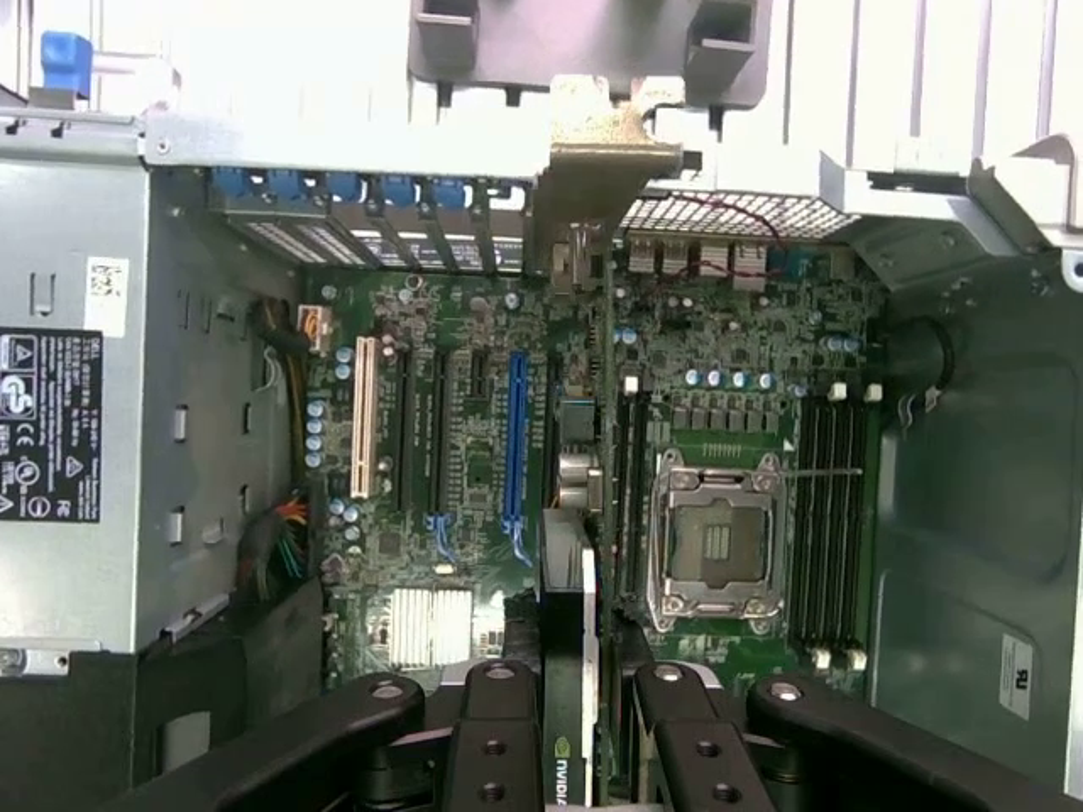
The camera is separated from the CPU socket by 37.2 centimeters.
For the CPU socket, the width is 7.6 centimeters.
